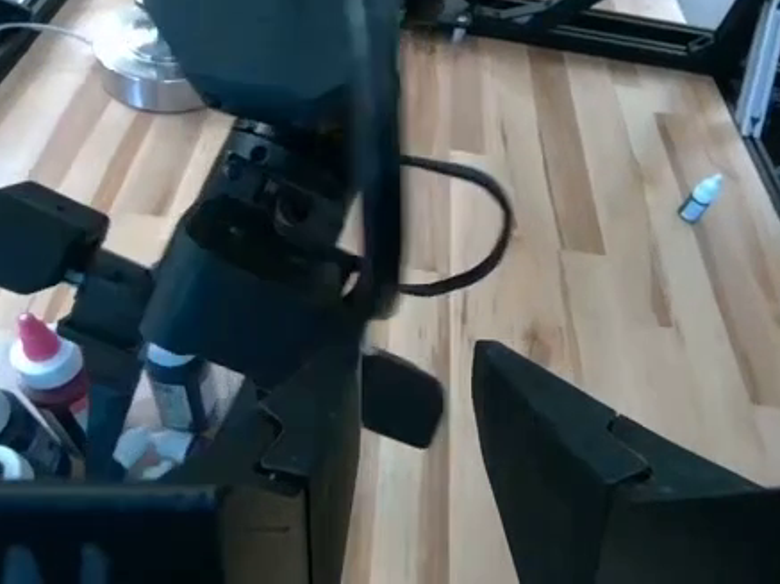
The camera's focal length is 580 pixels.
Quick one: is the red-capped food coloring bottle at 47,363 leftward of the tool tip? Yes.
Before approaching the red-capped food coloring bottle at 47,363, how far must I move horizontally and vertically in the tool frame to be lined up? Left: 6.3in; down: 2.9in.
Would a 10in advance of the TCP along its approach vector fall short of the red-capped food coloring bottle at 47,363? No.
